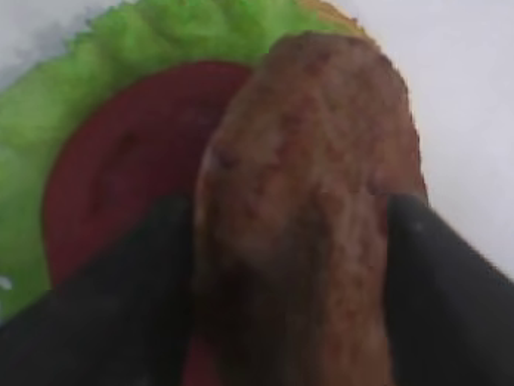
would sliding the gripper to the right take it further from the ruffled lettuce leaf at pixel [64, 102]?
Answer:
yes
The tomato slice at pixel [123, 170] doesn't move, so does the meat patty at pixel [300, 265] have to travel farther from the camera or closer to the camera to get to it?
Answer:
farther
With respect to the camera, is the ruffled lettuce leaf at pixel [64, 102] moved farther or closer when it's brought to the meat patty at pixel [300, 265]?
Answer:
closer
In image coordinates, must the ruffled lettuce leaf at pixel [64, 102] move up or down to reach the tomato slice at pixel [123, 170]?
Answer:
down
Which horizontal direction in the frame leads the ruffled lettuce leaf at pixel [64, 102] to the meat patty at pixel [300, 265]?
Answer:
right
